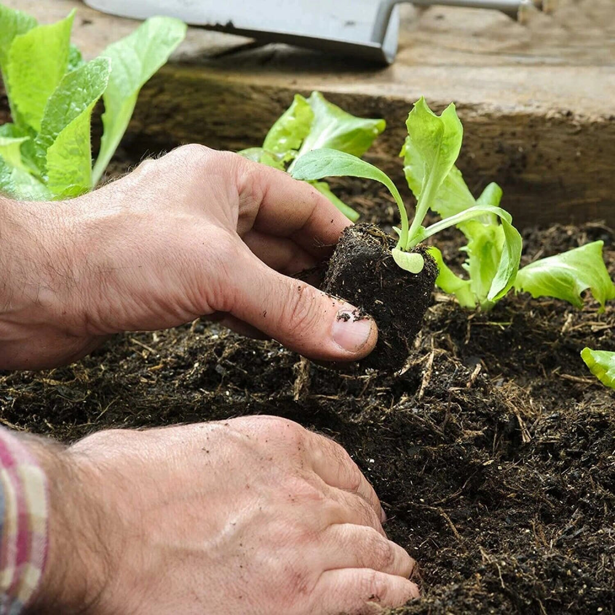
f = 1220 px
Which of these is closer to the viewer: the soil plug or the spot at pixel (463,91)?
soil plug
How far is the spot at pixel (463,91) located from the green lettuce leaf near (133,77)? Use centimeters. Number only.
17.8
What depth would a depth sensor at the camera report for the green lettuce leaf near (133,77)? Use centimeters. Number only.
60.7
I want the one farther from the camera, the young plant near (432,187) or the spot at pixel (438,23).
spot at pixel (438,23)
distance camera the spot at pixel (492,498)
Use centimeters. Number only.
45.6
What's the depth of the spot at pixel (438,133) in this frame? Use centimeters. Number only.
46.4
Estimate how far the soil plug near (382,291) lies from the young plant near (432,187) in the physical scene. Use centimeters. Number only.
5.1
Tell me the distance between the spot at pixel (438,23) and the spot at pixel (438,133). Use centimeters. Number only.
32.1
